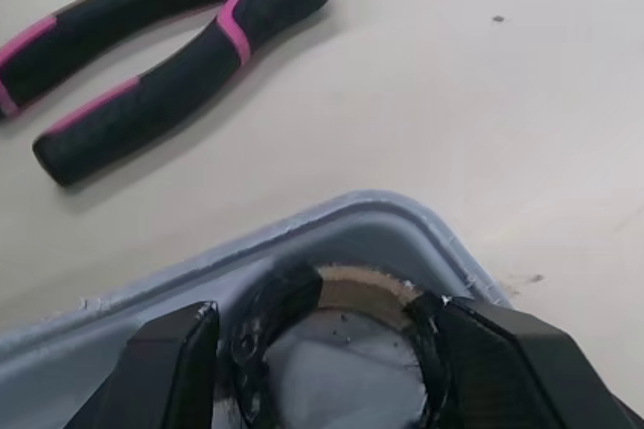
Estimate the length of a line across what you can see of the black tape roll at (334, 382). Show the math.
Real span ~ 3.8 cm
Endpoints: (236, 400), (439, 364)
Span in the image = sqrt((439 - 236)**2 + (400 - 364)**2) = 206 px
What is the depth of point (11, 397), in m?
0.113
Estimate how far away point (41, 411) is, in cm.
11.8
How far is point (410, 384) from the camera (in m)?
0.111
